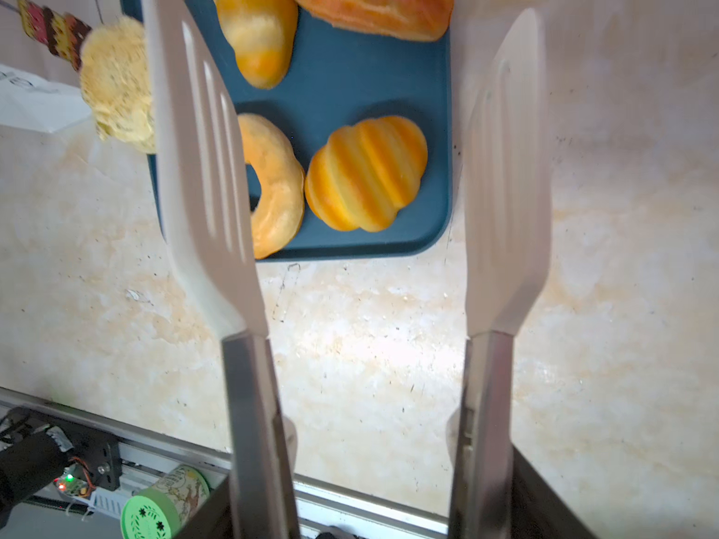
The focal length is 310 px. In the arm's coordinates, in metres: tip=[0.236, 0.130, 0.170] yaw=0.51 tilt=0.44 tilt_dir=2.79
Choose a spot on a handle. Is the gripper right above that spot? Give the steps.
Handle: at (264, 506)
Where the gripper would land: (433, 312)
Gap right in the picture: about -0.010 m
Gap up in the picture: about 0.016 m, after correcting for the viewing angle (in raw pixels, the point is below the landing spot)
Picture right, in the arm's axes = (cos(yaw), sin(yaw)) = (cos(0.51), sin(0.51)) = (0.873, 0.488)
Picture up, in the arm's axes = (-sin(yaw), cos(yaw)) = (-0.488, 0.873)
Move = gap right * picture right + gap up * picture up = -0.010 * (0.873, 0.488) + 0.016 * (-0.488, 0.873) = (-0.017, 0.009) m
Goal = tip + move = (0.236, 0.130) + (-0.017, 0.009) = (0.219, 0.139) m
Length of the move = sqrt((-0.017)^2 + 0.009^2) = 0.019 m
Lined up (within 0.02 m)? 0.019 < 0.02, so yes
